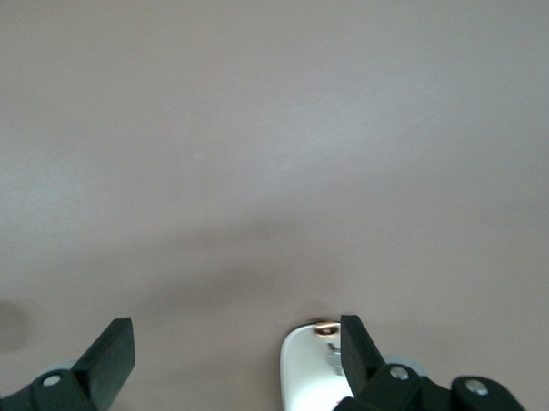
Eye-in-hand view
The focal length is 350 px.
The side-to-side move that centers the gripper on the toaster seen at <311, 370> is 8 cm to the right.
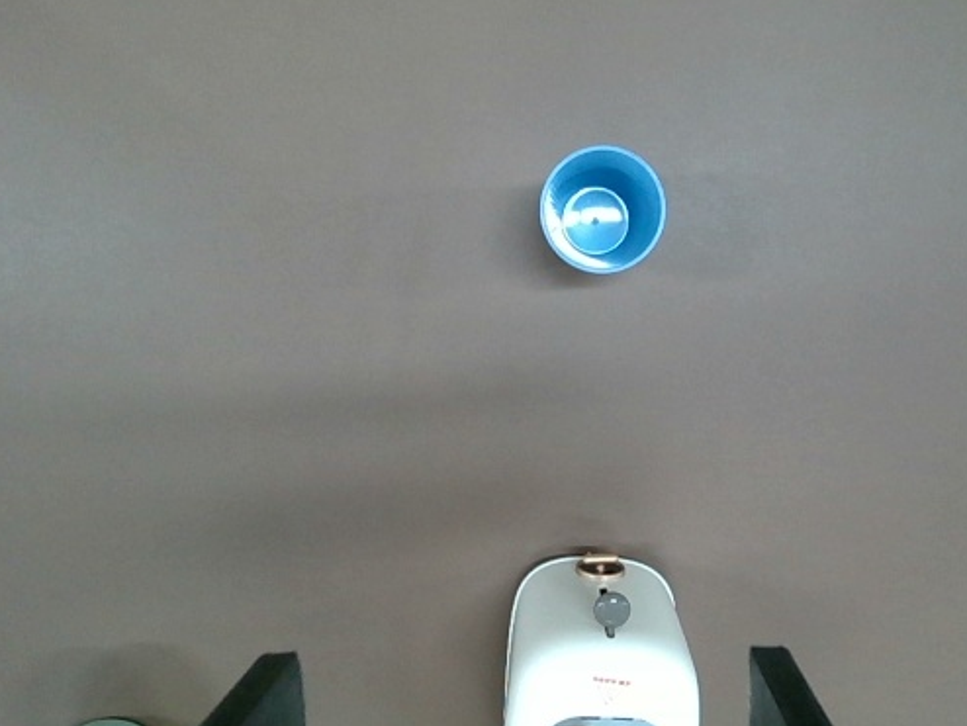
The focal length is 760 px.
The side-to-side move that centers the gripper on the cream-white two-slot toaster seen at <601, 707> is 3 cm to the right.
